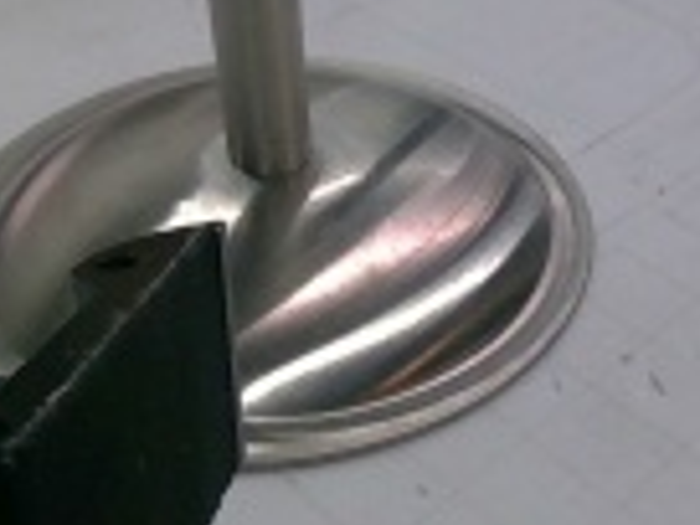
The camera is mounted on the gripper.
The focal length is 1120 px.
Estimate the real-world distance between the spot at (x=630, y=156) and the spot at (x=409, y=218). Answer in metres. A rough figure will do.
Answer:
Approximately 0.07 metres
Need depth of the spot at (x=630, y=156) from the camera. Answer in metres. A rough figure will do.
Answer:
Approximately 0.29 metres
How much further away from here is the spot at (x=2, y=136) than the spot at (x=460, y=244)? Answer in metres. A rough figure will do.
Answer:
Approximately 0.05 metres
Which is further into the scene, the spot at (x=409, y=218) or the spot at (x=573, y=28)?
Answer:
The spot at (x=573, y=28)
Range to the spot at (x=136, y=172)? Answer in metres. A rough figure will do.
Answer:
Approximately 0.28 metres
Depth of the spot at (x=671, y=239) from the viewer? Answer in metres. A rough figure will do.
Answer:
Approximately 0.26 metres
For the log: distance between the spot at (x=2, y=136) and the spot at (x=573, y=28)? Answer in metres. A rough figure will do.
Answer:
Approximately 0.17 metres
